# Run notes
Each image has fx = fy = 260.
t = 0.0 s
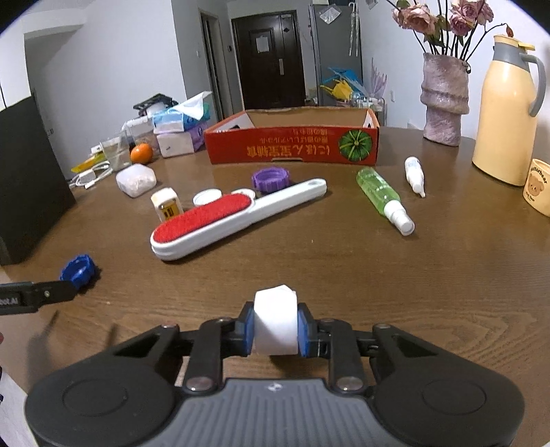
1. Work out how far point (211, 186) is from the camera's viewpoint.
0.412 m
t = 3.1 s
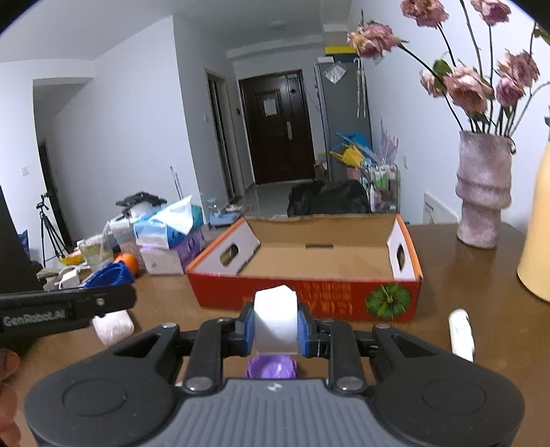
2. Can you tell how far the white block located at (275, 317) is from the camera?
0.122 m
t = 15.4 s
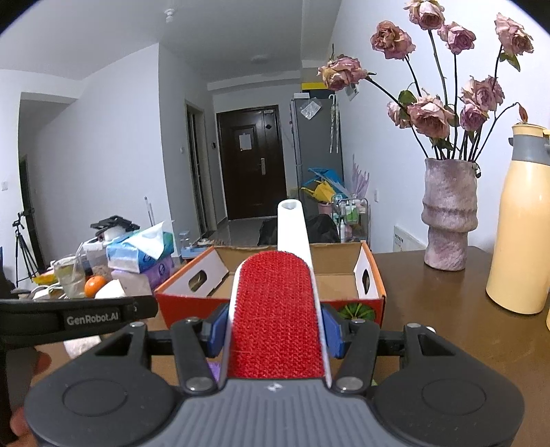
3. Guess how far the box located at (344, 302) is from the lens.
0.299 m
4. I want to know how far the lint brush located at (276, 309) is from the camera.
0.124 m
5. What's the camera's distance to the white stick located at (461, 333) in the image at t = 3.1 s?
0.227 m
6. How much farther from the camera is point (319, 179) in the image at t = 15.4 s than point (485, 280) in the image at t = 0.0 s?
2.502 m
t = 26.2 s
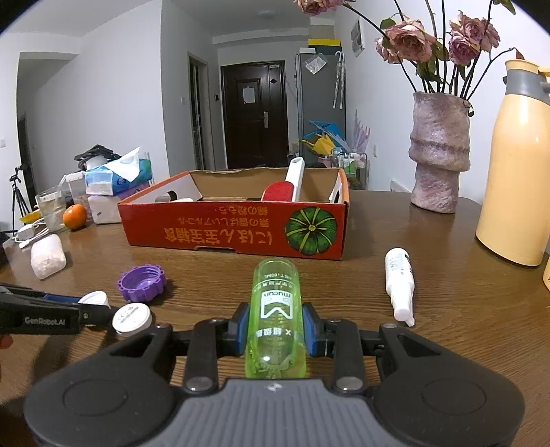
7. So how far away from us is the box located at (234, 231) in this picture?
0.308 m
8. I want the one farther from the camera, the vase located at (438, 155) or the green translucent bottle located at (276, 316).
the vase
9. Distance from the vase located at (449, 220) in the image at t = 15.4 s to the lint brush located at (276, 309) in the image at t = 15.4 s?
0.475 m
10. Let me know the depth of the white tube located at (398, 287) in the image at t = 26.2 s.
0.210 m
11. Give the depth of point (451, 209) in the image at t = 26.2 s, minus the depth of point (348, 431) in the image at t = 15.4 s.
0.392 m
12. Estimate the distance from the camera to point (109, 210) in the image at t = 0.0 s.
0.411 m
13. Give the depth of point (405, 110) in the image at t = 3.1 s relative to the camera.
1.408 m
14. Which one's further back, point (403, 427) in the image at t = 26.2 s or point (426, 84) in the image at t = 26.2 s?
point (426, 84) in the image at t = 26.2 s
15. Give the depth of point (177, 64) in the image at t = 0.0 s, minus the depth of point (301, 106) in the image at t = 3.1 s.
-1.961 m
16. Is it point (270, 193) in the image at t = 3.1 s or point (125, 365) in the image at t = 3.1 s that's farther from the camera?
point (270, 193) in the image at t = 3.1 s
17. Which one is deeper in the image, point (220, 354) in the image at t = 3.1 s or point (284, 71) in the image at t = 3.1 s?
point (284, 71) in the image at t = 3.1 s
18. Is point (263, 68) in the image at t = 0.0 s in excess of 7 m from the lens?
no
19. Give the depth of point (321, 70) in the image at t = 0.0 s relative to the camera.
2.423 m
